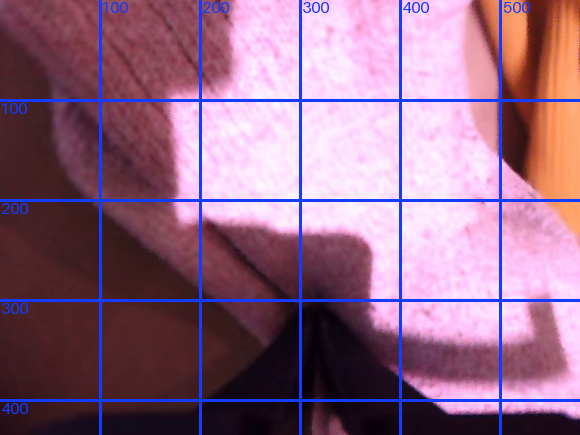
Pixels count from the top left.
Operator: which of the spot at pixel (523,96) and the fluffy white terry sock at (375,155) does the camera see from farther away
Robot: the spot at pixel (523,96)
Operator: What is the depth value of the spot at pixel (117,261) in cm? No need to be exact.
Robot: 12 cm
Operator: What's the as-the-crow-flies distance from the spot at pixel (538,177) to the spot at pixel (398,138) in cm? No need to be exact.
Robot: 6 cm
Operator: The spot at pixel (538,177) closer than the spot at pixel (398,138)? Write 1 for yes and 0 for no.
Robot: 0
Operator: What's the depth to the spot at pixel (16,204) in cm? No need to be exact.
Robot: 11 cm
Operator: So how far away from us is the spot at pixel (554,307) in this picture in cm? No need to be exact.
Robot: 12 cm
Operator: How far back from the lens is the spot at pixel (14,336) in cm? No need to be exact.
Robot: 11 cm
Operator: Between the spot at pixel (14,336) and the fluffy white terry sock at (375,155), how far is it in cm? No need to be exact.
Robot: 10 cm
